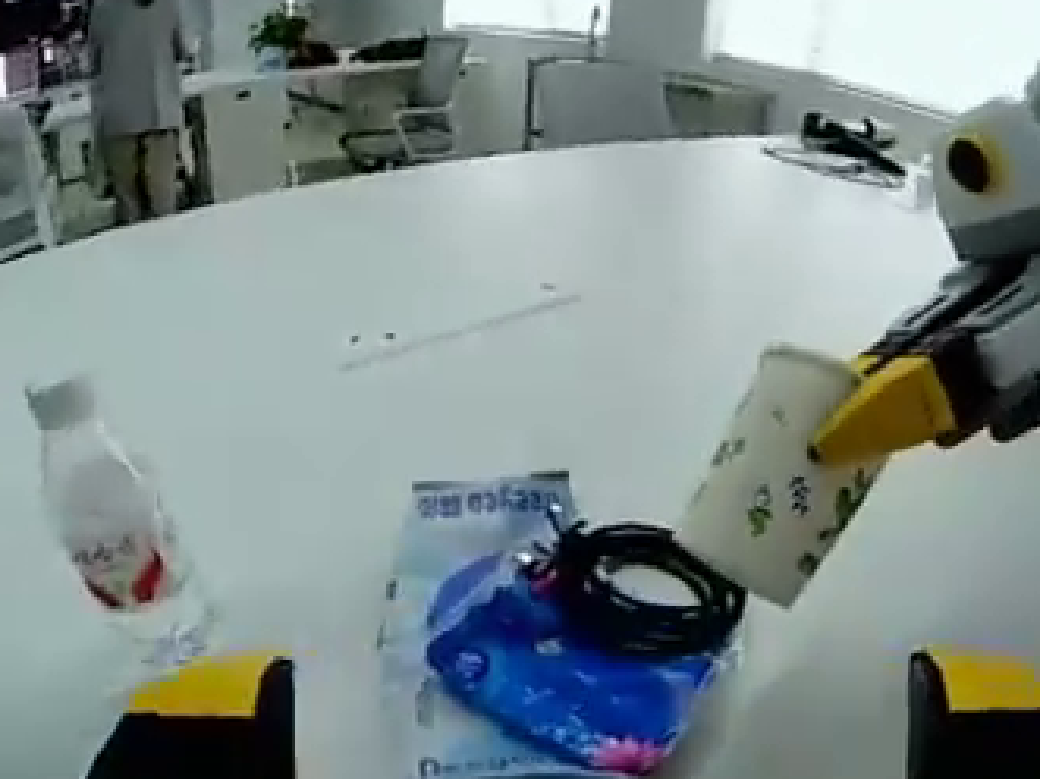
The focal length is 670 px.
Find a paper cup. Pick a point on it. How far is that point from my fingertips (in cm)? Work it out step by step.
Where the fingertips would meet: at (587, 630), depth ≈ 12.4 cm
Paper cup: at (765, 519), depth ≈ 21.7 cm
Forward = object depth - fingertip depth = 21.7 - 12.4 = 9.3 cm
Right of the fingertips ≈ 5.8 cm
Down from the fingertips ≈ -0.1 cm
Distance = sqrt(forward^2 + right^2 + down^2) = sqrt(9.3^2 + 5.8^2 + (-0.1)^2) = 11.0 cm
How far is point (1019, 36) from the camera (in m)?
1.803
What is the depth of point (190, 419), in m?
0.463
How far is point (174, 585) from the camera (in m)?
0.253
